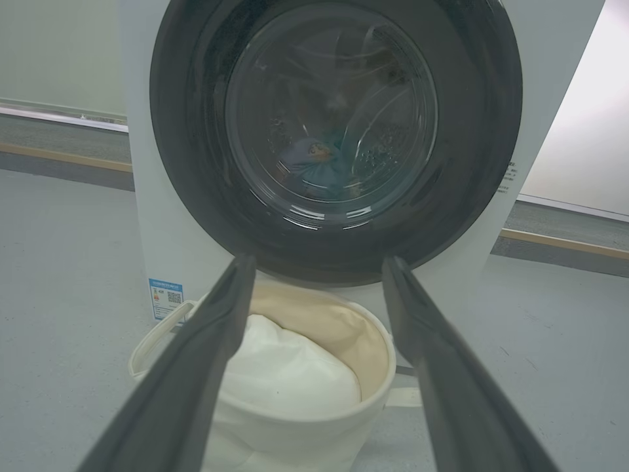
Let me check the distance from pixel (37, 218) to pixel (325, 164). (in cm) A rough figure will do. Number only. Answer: 102
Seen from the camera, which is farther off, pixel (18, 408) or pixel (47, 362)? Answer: pixel (47, 362)
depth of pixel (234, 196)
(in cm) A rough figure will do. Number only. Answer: 50
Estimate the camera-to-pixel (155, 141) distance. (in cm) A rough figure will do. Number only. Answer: 48
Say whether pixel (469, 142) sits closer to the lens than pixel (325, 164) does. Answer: Yep.
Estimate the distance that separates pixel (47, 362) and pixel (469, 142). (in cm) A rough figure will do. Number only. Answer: 82
